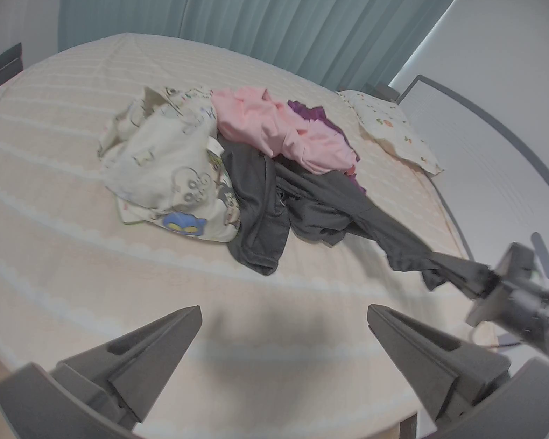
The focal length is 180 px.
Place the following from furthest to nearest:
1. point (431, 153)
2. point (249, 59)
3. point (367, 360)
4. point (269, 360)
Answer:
point (249, 59)
point (431, 153)
point (367, 360)
point (269, 360)

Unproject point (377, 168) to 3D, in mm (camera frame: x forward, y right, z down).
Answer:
(493, 312, -156)

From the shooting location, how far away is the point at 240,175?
0.191 meters

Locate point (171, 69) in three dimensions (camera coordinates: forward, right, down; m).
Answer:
(0.415, -0.320, -0.459)

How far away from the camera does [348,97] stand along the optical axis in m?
0.896

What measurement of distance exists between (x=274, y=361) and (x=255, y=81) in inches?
29.93

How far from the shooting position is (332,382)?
14.3 cm

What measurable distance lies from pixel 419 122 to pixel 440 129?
16.9cm

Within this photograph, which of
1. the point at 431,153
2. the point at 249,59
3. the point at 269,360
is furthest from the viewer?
the point at 249,59

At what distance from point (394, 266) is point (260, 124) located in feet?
0.801

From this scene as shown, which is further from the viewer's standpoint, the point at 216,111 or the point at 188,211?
the point at 216,111

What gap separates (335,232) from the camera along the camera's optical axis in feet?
0.778

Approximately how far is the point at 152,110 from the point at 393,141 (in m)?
0.784

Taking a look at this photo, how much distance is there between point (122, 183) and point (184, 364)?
0.174 meters

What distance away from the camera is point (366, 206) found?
20.9 cm

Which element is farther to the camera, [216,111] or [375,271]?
[375,271]

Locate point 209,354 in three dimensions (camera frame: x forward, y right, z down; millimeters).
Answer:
(130, -57, 116)

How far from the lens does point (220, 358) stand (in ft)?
0.430

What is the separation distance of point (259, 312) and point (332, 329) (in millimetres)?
88

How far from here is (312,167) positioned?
24.5 centimetres

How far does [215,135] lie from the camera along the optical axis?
0.612ft

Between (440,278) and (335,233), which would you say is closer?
(440,278)

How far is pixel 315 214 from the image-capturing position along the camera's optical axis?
0.218 m
